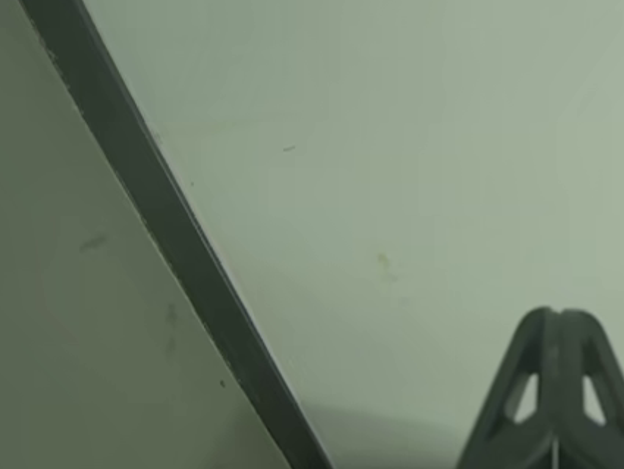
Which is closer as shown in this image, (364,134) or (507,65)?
(507,65)

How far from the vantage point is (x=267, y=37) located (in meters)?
0.586

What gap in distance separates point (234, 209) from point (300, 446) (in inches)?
11.83

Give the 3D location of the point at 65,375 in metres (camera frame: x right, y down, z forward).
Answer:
(-0.187, 0.112, 0.642)

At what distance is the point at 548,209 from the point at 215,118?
28.6 centimetres

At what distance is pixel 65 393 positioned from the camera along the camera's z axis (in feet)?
2.100

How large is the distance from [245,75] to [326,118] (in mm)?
70

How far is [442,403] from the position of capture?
2.396 ft

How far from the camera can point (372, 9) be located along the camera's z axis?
0.539 meters

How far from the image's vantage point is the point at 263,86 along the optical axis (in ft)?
2.003

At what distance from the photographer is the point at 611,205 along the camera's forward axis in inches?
21.36

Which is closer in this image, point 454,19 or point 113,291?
point 454,19

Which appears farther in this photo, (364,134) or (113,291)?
(113,291)

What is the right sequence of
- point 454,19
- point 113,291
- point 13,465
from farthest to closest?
1. point 113,291
2. point 13,465
3. point 454,19

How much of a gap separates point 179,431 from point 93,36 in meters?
0.356

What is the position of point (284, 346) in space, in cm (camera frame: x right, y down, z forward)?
(-2.6, 11.5, 76.8)

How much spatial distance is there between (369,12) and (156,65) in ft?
0.624

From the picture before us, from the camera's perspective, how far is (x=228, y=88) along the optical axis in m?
0.626

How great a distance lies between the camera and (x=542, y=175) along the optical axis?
0.553 meters

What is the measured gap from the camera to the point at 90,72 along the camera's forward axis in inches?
26.17

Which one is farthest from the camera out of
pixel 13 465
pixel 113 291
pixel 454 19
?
pixel 113 291

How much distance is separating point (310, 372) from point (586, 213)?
1.150 feet

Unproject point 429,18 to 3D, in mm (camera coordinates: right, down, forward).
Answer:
(83, -157, 525)
